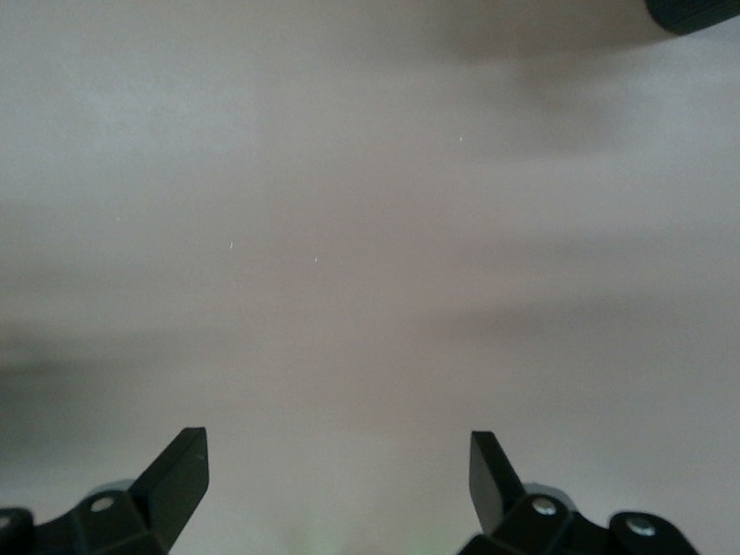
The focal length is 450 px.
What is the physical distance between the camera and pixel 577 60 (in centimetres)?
46.6

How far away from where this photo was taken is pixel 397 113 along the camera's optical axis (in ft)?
1.58

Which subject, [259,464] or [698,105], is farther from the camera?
[259,464]

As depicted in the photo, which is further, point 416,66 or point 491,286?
point 491,286

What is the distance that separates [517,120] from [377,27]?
177mm

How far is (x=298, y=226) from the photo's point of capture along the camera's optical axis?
513 millimetres

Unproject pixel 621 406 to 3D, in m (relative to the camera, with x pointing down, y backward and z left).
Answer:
(0.165, -0.577, -0.323)

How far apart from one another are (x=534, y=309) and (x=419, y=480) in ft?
0.92

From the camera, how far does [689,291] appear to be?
0.54 m

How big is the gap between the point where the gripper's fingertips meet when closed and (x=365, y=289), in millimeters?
373

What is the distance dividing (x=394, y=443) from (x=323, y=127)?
405 mm

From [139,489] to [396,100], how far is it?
1.468ft

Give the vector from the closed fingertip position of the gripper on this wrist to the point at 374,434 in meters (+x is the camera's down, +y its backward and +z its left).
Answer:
(0.144, -0.423, -0.012)

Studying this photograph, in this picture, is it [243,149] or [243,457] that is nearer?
[243,149]

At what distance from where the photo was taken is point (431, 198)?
1.657 ft

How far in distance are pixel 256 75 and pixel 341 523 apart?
585 mm

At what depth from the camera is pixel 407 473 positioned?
1.982 ft

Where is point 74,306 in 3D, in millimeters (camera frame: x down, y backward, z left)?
(34, -538, 362)

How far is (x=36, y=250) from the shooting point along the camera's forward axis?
51.9 centimetres

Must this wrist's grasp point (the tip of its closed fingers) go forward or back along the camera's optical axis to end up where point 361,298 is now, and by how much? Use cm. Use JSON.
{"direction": "forward", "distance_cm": 37.3}

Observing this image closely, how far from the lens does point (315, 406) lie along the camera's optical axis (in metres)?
0.58

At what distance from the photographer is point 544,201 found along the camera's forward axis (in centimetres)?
50.7

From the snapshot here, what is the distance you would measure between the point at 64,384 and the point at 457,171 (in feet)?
1.82

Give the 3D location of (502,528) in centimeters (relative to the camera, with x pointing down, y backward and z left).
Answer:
(5.6, -10.0, -2.9)

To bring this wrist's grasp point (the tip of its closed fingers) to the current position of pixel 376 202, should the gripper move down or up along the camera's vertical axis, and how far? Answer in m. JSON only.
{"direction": "up", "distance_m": 0.146}
